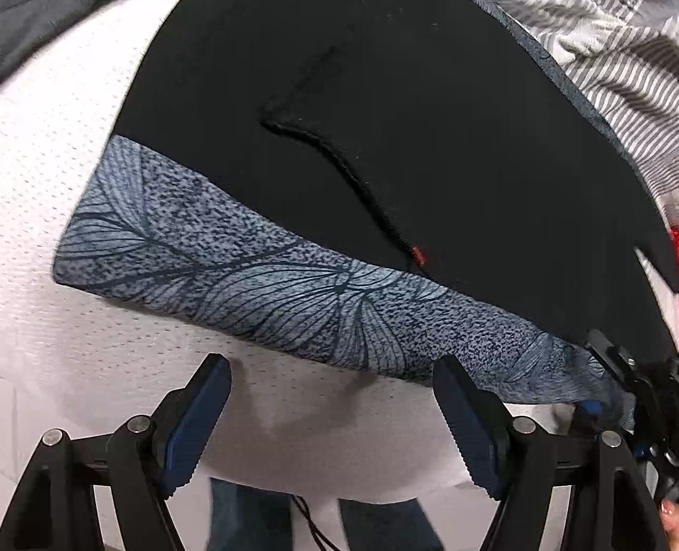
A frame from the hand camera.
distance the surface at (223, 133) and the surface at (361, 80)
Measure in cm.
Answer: 6.6 cm
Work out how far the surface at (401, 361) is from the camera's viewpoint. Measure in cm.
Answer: 12.9 cm
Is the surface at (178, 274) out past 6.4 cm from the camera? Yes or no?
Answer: Yes
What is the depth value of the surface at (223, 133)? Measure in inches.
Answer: 4.2 in
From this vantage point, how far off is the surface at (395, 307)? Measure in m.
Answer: 0.131 m
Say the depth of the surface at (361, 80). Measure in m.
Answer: 0.126 m
